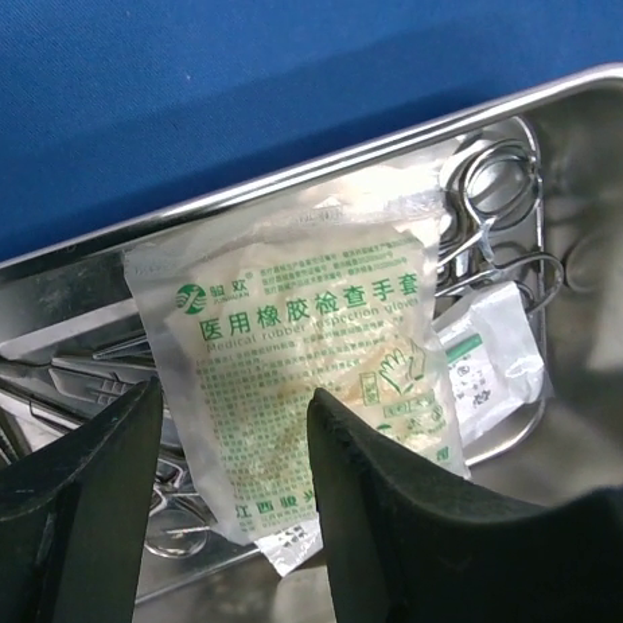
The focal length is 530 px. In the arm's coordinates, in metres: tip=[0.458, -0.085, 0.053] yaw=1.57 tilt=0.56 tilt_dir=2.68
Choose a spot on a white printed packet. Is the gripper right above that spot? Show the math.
White printed packet: pixel (264, 310)
Going straight down, the gripper lands at: (228, 387)
Gap right in the picture ~ 0.010 m
Gap up in the picture ~ 0.023 m
Picture right, in the arm's axes = (cos(yaw), sin(yaw)) = (cos(1.57), sin(1.57)) = (0.001, 1.000)
Picture up, in the arm's axes = (-sin(yaw), cos(yaw)) = (-1.000, 0.001)
Move = gap right * picture right + gap up * picture up = 0.010 * (0.001, 1.000) + 0.023 * (-1.000, 0.001) = (-0.023, 0.010) m
New position = tip + move = (0.458, -0.085) + (-0.023, 0.010) = (0.435, -0.075) m
Distance to move = sqrt((-0.023)**2 + 0.010**2) = 0.025 m
Lined up (within 0.02 m)? 0.025 >= 0.02, so no
